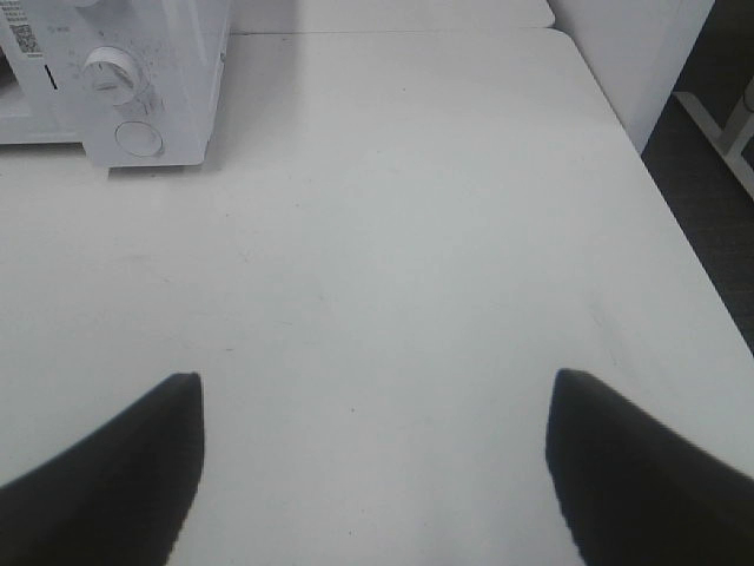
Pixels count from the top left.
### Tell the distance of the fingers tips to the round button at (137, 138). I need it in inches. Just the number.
17.1

